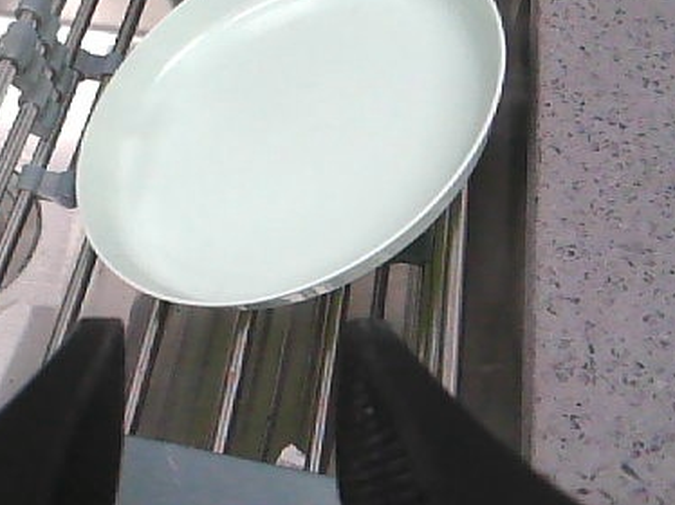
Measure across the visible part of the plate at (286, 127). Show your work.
Actual size ≈ 17.5 cm
Edge pixels: (92, 244), (493, 4)
Size in pixels = √((493 − 92)² + (244 − 4)²) = 467 px
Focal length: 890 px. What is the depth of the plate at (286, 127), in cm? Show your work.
Depth = focal length × actual size / size in pixels = 890 × 17.5 / 467 = 33.4 cm
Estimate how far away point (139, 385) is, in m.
0.338
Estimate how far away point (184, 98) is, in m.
0.394
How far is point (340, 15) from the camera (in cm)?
38.2
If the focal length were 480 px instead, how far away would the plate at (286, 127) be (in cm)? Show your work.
Depth = focal length × actual size / size in pixels = 480 × 17.5 / 467 = 18.0 cm
